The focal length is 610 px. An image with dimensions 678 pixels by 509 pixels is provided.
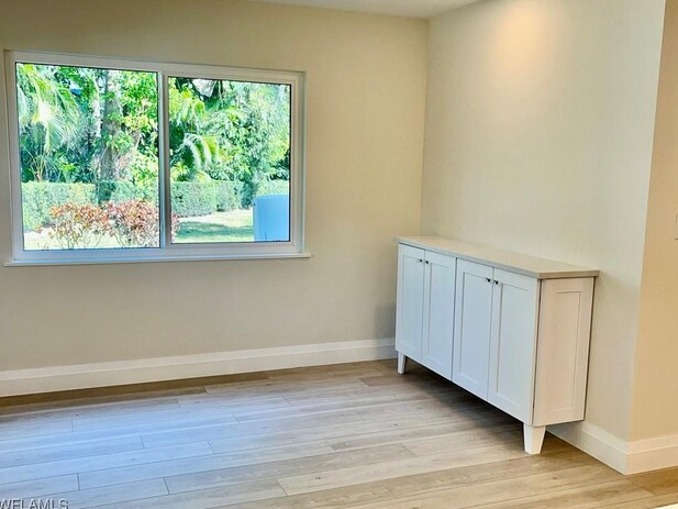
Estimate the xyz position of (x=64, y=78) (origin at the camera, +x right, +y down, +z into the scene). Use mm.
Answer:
(-1654, -1059, 3684)

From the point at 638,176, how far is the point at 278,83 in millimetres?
2398

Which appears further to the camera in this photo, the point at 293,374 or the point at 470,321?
the point at 293,374

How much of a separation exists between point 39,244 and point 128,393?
1.06 m

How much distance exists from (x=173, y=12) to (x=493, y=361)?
2.82 m

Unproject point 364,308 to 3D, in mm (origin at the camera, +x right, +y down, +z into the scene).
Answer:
(187, 399, 4539)

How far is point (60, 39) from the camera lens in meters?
3.58

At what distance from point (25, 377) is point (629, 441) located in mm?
3364

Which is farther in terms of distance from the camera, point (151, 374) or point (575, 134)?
point (151, 374)

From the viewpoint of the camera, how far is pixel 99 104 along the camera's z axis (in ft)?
12.4

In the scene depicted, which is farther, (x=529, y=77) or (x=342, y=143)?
(x=342, y=143)

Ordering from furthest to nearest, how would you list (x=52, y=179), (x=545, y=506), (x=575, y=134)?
(x=52, y=179) → (x=575, y=134) → (x=545, y=506)

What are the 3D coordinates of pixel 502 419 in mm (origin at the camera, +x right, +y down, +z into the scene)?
(934, 940, 3500)

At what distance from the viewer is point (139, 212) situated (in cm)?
394

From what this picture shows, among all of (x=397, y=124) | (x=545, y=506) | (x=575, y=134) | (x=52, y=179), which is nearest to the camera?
(x=545, y=506)

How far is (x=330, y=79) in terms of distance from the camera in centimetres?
423

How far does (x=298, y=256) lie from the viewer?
14.0ft

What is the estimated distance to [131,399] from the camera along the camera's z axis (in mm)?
3671

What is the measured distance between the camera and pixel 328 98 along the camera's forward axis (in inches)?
167

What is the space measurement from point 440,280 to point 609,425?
1.22m

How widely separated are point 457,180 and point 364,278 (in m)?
0.98

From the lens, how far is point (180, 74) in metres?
3.91

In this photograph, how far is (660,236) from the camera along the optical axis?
2779 mm
